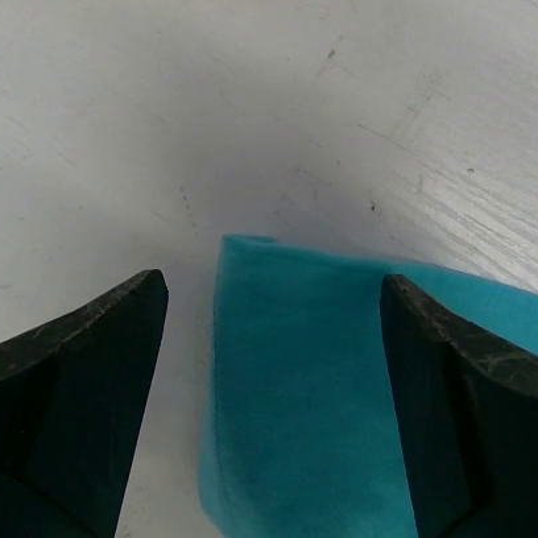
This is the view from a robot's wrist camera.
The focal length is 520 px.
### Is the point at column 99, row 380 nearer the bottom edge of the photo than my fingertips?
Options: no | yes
yes

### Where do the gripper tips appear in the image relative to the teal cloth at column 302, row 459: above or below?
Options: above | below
above

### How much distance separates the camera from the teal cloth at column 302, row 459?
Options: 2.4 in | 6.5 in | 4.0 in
6.5 in

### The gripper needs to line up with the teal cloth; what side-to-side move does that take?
0.4 in right

